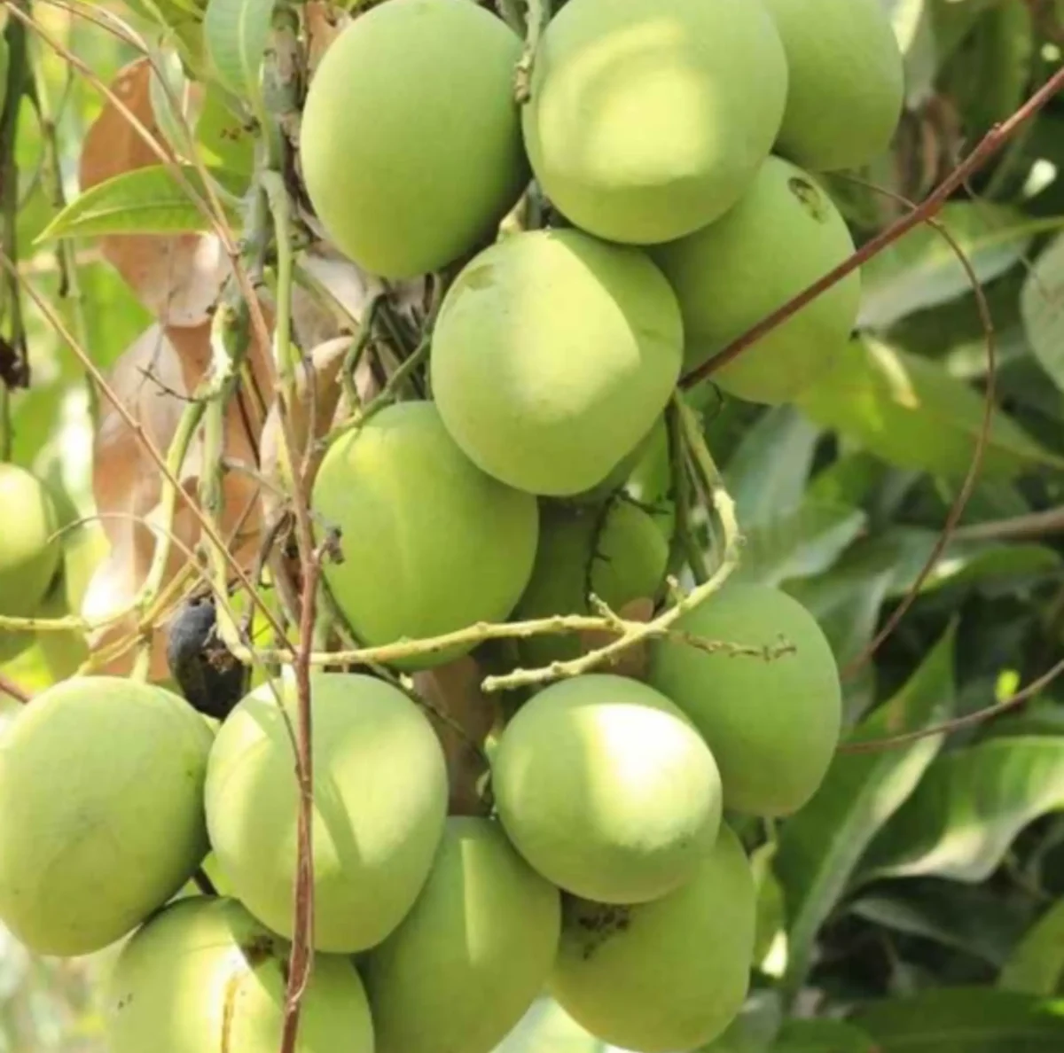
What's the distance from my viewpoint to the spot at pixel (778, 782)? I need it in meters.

0.822 m

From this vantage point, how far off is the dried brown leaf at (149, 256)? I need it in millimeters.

1058 mm

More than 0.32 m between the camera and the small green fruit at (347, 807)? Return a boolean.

true

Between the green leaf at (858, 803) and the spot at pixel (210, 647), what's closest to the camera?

the spot at pixel (210, 647)

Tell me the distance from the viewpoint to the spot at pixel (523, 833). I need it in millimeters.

782 mm

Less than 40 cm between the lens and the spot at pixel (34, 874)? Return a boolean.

false

